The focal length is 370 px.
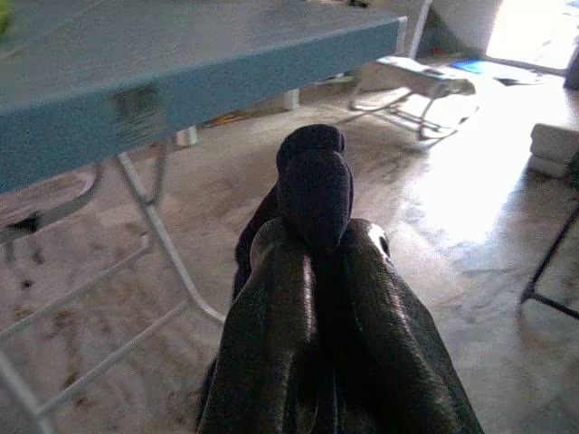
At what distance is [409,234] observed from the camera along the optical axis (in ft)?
3.95

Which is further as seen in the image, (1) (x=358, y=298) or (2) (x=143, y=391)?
(2) (x=143, y=391)

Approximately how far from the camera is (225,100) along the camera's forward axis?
0.29 m

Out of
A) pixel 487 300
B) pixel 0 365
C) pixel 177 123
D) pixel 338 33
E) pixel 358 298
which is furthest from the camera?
pixel 487 300

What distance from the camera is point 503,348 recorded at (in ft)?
2.90

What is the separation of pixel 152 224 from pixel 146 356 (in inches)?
13.38

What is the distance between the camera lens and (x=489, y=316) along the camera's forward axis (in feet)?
3.13

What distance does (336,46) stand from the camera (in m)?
0.38

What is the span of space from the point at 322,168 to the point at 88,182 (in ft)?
2.27

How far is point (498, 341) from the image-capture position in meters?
0.90

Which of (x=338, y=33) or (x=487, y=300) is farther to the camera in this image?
(x=487, y=300)

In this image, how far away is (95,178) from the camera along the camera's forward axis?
654 mm

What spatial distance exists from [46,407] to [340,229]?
0.80 metres

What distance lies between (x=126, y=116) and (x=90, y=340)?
2.754 ft

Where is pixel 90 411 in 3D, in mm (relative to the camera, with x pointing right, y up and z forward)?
(-430, -414, 776)

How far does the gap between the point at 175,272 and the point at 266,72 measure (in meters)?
0.57

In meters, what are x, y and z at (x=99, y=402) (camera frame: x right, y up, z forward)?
(-0.416, -0.401, 0.788)

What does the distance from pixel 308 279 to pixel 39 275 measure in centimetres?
120.0

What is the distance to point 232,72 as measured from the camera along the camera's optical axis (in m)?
0.29

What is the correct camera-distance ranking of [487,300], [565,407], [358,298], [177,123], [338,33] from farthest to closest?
[487,300] > [565,407] > [338,33] > [177,123] > [358,298]

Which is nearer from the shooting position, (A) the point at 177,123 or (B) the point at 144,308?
(A) the point at 177,123

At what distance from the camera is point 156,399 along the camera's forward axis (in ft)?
2.61

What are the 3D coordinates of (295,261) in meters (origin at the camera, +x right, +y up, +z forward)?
(0.000, -0.009, 0.071)
